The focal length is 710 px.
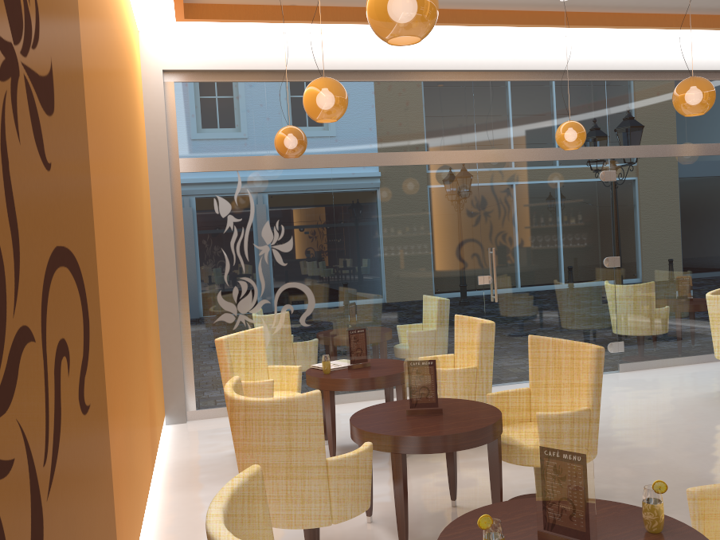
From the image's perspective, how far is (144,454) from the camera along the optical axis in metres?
4.62

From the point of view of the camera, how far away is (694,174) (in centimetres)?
841

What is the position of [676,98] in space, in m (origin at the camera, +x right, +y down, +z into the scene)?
(2.35, -1.28, 5.22)

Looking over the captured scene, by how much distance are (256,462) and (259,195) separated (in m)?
4.27

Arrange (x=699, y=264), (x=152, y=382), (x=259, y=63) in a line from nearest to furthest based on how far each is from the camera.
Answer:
(x=152, y=382), (x=259, y=63), (x=699, y=264)

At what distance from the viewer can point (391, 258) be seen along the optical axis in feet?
24.9

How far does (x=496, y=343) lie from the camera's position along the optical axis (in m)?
7.89

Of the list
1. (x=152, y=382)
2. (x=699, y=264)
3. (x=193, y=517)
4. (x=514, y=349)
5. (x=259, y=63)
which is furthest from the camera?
(x=699, y=264)

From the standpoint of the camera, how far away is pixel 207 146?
7142 mm

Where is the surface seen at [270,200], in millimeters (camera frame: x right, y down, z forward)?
(-923, -719, 7294)

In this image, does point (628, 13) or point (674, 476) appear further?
point (628, 13)

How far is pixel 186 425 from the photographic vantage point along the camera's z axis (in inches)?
275

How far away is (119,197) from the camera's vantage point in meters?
4.12

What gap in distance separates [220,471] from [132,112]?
9.38 ft

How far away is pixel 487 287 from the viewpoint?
7848 millimetres

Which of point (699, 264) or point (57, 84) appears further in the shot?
point (699, 264)

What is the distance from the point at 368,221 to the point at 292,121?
51.2 inches

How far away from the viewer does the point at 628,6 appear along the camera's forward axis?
7.36 m

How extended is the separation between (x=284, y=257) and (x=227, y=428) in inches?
71.3

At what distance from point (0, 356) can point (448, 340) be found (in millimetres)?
6501

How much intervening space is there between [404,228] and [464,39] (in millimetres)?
2150

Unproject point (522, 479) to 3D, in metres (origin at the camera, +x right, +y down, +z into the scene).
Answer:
(1.12, 1.44, 4.86)
